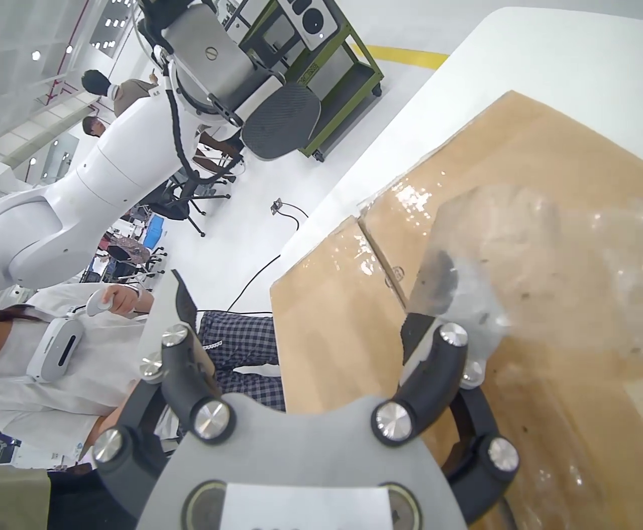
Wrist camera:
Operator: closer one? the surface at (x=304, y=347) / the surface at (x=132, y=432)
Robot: the surface at (x=132, y=432)
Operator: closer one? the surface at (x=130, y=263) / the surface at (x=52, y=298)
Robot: the surface at (x=52, y=298)
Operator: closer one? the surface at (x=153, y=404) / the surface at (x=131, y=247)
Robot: the surface at (x=153, y=404)
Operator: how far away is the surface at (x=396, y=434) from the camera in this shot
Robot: around 5.3 cm
